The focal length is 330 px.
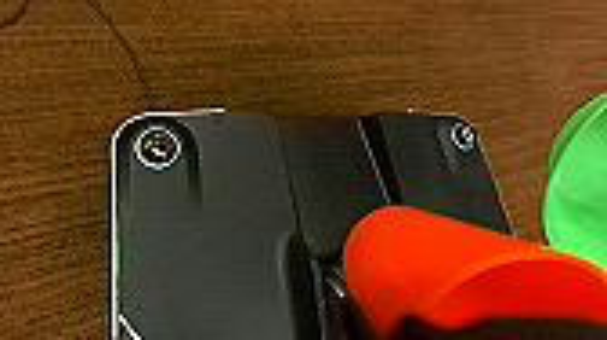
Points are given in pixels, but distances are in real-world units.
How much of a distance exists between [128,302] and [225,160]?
20.5cm

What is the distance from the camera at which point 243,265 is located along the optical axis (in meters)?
0.42

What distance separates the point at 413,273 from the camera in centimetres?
13.9

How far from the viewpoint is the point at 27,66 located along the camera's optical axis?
2.157 ft

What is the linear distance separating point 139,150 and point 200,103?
26.8cm

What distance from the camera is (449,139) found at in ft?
2.07

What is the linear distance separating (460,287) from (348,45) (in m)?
0.72

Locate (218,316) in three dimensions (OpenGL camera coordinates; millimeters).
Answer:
(-102, -177, -396)

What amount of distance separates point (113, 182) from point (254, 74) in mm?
509

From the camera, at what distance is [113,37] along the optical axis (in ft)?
2.42

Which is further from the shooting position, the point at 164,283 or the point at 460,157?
the point at 460,157

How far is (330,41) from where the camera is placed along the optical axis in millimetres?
781

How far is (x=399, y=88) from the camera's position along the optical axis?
2.449 feet

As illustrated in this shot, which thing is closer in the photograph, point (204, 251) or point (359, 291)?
point (359, 291)

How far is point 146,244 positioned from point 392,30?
0.78 meters

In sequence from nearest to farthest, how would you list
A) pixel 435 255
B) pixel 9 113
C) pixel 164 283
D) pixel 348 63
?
pixel 435 255 < pixel 164 283 < pixel 9 113 < pixel 348 63

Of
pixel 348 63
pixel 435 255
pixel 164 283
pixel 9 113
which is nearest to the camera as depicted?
pixel 435 255

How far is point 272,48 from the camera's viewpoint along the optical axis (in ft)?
2.69

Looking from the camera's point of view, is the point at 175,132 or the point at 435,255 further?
the point at 175,132

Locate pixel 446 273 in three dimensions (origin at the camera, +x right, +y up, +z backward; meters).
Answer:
(0.055, -0.040, -0.126)

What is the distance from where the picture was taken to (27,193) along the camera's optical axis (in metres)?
0.57

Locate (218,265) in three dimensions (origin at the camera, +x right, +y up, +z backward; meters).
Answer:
(-0.107, -0.121, -0.414)

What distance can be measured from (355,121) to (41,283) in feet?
1.87
